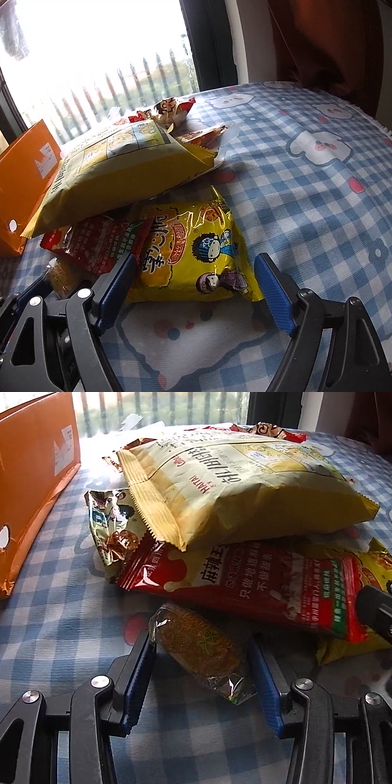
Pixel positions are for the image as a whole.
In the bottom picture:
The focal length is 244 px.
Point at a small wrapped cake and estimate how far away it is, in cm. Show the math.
Location: (198, 647)
Opposite edges: (190, 674), (221, 630)
Span in the image = √((221 − 190)² + (674 − 630)²) = 54 px
Real span ≈ 2.5 cm
Depth = focal length × real span ÷ span in the image = 244 × 2.5 ÷ 54 = 11.3 cm
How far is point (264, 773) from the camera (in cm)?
8.5
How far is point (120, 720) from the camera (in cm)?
6.4
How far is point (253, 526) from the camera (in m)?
0.111
